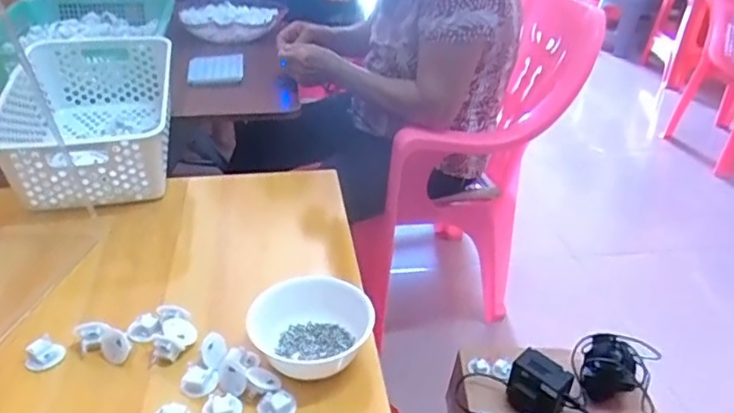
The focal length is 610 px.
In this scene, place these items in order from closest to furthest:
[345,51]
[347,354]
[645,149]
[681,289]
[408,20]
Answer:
[347,354] → [408,20] → [345,51] → [681,289] → [645,149]

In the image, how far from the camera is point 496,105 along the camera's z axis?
111.1cm

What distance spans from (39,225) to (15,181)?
0.204 feet

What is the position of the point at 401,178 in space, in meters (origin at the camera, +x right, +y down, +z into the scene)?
(0.060, -0.049, 1.047)

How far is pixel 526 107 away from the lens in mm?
1289

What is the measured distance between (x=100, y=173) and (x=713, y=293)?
4.629ft

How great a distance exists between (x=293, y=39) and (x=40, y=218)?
53.0 cm

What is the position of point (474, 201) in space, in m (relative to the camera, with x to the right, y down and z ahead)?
(0.214, -0.010, 1.190)

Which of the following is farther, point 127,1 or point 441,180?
point 127,1

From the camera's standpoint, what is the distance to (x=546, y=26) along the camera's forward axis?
4.104 feet

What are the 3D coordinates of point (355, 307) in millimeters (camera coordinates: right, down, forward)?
(-11, 99, 595)

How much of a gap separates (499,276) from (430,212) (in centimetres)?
32.2

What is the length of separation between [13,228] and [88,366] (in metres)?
0.290

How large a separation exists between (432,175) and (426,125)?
9.6 centimetres

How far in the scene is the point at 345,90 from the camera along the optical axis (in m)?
1.110

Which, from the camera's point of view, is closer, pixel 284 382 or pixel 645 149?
pixel 284 382

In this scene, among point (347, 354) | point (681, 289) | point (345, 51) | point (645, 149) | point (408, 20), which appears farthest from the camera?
point (645, 149)

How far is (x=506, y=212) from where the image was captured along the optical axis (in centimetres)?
126.2

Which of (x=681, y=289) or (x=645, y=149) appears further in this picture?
(x=645, y=149)

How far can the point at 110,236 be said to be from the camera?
0.778 metres

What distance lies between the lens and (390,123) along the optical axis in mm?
1092

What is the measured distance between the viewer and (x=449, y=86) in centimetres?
100.9

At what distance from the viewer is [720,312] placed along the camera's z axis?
1452 millimetres
